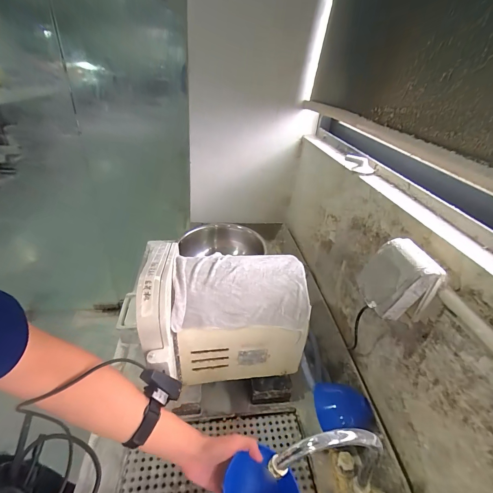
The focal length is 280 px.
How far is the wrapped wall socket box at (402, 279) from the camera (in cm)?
46.8
